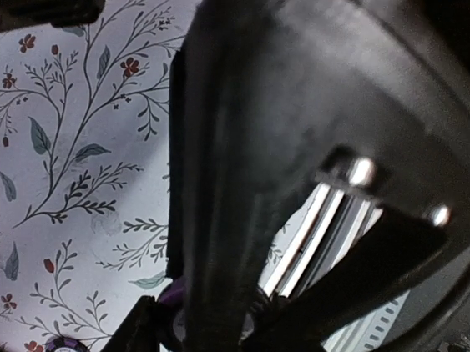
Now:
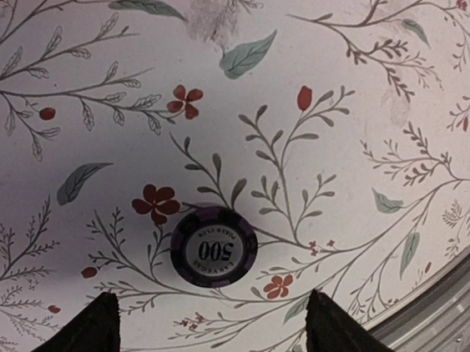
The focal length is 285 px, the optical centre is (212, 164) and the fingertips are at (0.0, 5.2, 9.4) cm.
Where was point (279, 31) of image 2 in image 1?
[15, 240]
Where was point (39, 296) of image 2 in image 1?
out of view
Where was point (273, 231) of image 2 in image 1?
[90, 336]
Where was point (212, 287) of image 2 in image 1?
out of view
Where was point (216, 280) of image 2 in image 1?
out of view
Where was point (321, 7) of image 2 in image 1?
[24, 206]
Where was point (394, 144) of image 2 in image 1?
[122, 245]
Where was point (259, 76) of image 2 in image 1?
[23, 270]
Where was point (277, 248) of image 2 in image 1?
[100, 343]
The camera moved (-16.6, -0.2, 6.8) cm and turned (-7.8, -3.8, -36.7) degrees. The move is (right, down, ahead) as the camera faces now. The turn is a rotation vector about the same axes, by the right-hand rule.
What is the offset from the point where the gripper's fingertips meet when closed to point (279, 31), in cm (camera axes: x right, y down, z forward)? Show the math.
In image 1: (15, 240)
Lens distortion: too large to triangulate
Depth ≈ 11.7 cm
Right of the camera ≈ 3.0 cm
Down from the camera ≈ -6.1 cm
From the fingertips = (right, down, depth) − fingertips = (3.0, -6.1, 11.7) − (0.0, 5.2, 9.4) = (3.0, -11.3, 2.3) cm
Between the fingers? no
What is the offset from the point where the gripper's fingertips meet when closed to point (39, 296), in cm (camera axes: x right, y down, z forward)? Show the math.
In image 1: out of view, so can't triangulate
Depth ≈ 12.3 cm
Right of the camera ≈ -9.3 cm
Down from the camera ≈ 7.1 cm
From the fingertips = (right, down, depth) − fingertips = (-9.3, 7.1, 12.3) − (0.0, 5.2, 9.4) = (-9.3, 1.9, 2.9) cm
Between the fingers? no
